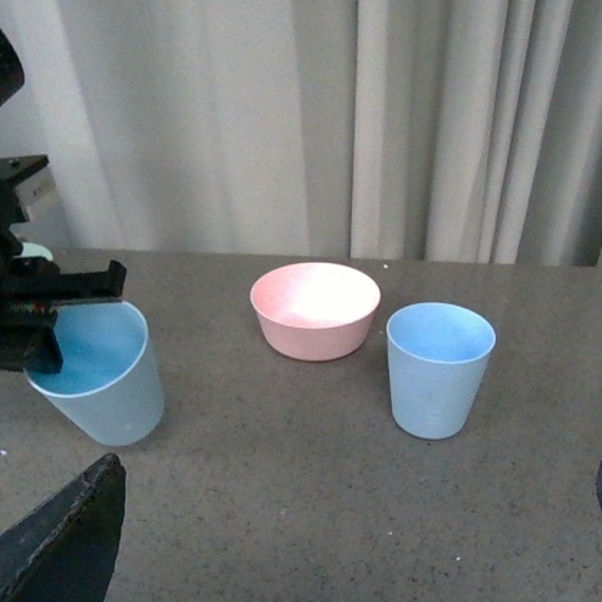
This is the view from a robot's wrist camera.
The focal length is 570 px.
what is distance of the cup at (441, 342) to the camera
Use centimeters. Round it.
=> 46 cm
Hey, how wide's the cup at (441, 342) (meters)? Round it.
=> 0.07 m
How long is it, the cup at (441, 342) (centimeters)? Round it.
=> 10 cm
